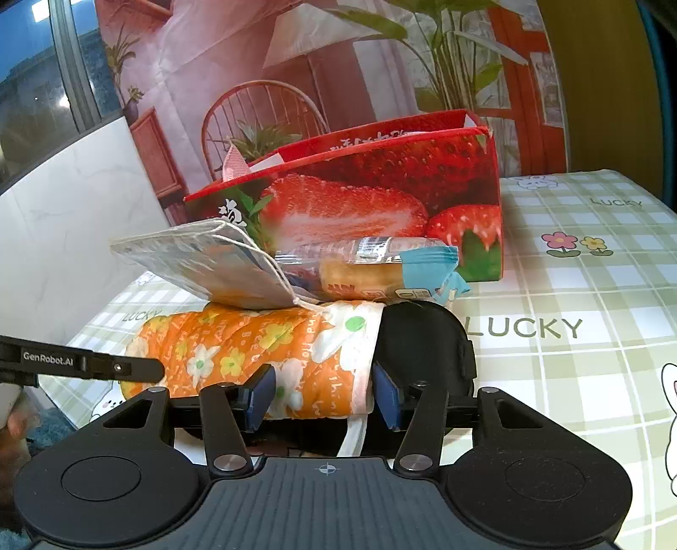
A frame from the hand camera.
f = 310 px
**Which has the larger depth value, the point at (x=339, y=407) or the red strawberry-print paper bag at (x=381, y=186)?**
I'd go with the red strawberry-print paper bag at (x=381, y=186).

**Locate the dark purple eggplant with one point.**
I can't see the dark purple eggplant here.

